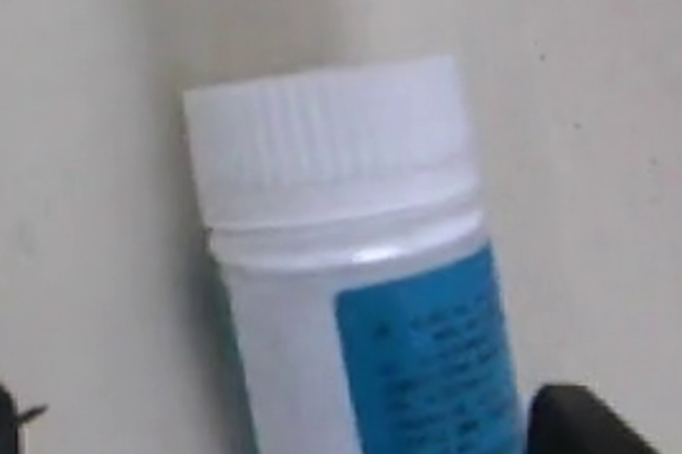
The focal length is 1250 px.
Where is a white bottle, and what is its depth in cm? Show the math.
Position in the image: (335, 176)
Edge pixels: (246, 380), (506, 334)
Size in the image = √((506 − 246)² + (380 − 334)²) = 264 px
Real size ≈ 3.5 cm
Depth = focal length × real size / size in the image = 1250 × 3.5 / 264 = 16.6 cm
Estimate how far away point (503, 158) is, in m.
0.206
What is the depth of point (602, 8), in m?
0.221
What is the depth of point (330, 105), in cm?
15.3
